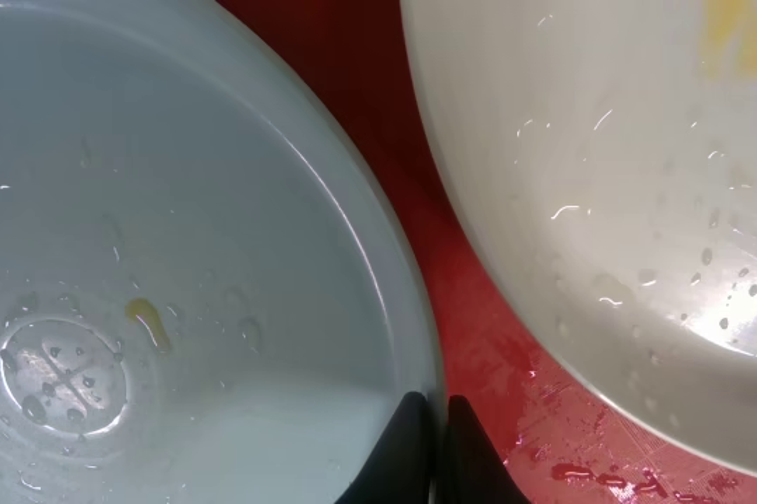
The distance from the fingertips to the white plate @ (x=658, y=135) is 2.8 inches.
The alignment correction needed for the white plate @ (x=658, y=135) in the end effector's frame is 1.7 inches to the right and 2.2 inches up.
